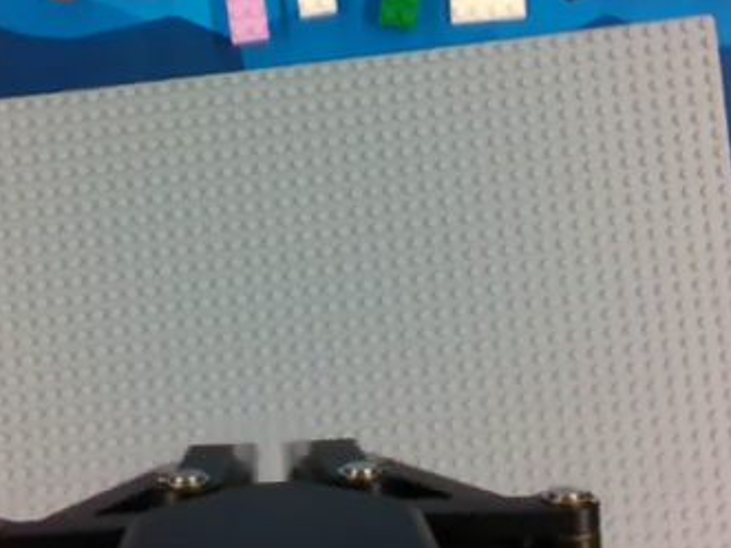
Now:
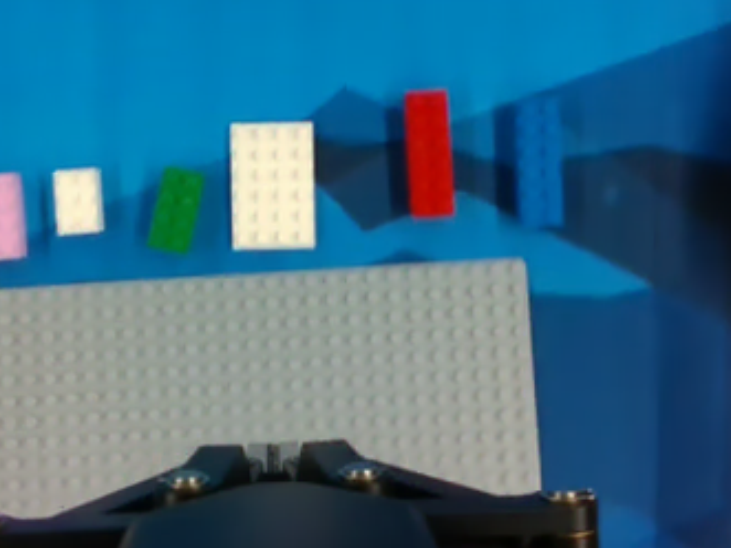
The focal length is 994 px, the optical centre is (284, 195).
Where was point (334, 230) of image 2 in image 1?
[542, 1]
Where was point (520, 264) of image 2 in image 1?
[709, 20]
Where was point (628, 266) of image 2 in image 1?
out of view
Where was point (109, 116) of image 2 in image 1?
out of view
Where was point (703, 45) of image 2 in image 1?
out of view
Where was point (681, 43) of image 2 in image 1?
out of view
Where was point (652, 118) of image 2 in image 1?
out of view
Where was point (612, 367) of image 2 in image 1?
out of view
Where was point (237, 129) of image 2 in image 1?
out of view
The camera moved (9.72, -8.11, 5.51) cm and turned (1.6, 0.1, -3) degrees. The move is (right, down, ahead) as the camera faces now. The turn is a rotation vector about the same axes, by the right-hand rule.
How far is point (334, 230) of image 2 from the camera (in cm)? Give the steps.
In image 1: (542, 1)
Lens distortion: small
Corrected for the turn = (542, 1) rotated by (-1.6, -0.1, 3) degrees = (548, 43)
Shift in x = 548 - 334 = 214 px
Pixels from centre = 548 - 284 = 264 px
Depth = (focal length · move right - pixels from centre · move ahead) / shift = (994 · 9.72 - 264 · 5.51) / 214 = (9661.68 - 1454.64) / 214 = 8207.04 / 214 = 38.4 cm
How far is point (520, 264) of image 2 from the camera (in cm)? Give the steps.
In image 1: (709, 20)
Lens distortion: small
Corrected for the turn = (709, 20) rotated by (-1.6, -0.1, 3) degrees = (713, 71)
Shift in x = 713 - 520 = 193 px
Pixels from centre = 713 - 284 = 429 px
Depth = (focal length · move right - pixels from centre · move ahead) / shift = (994 · 9.72 - 429 · 5.51) / 193 = (9661.68 - 2363.79) / 193 = 7297.89 / 193 = 37.8 cm
